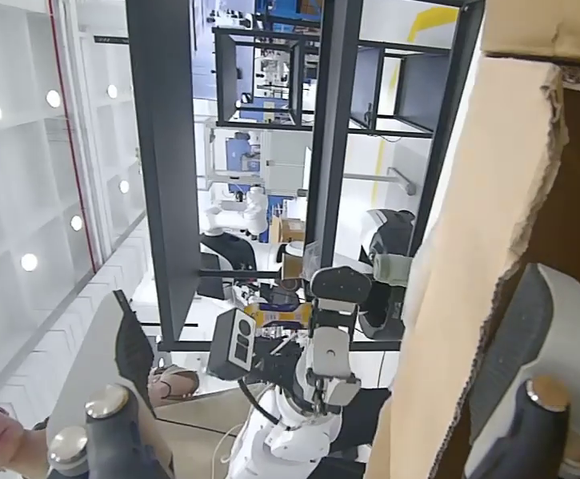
<question>Along the camera's depth axis, how much farther is the surface at [319, 360] than the surface at [108, 420] in mm? A rough figure will do.</question>
<answer>295 millimetres</answer>
<question>Along the camera's depth axis, how much farther is the surface at [189, 189] than the surface at [574, 315] in mm? A rough figure will do.</question>
<answer>796 millimetres</answer>
<question>Along the camera's depth axis, how much farther is the surface at [326, 430] than the surface at [512, 437] in mm? A rough figure will do.</question>
<answer>389 millimetres</answer>
<question>Where along the depth axis is the surface at [550, 277], counting from the camera in mm? A rough figure will do.</question>
<answer>80 millimetres</answer>
<question>How far do you reckon the surface at [108, 420] is from the surface at [319, 360] in mm? A rough figure will do.</question>
<answer>312 millimetres</answer>
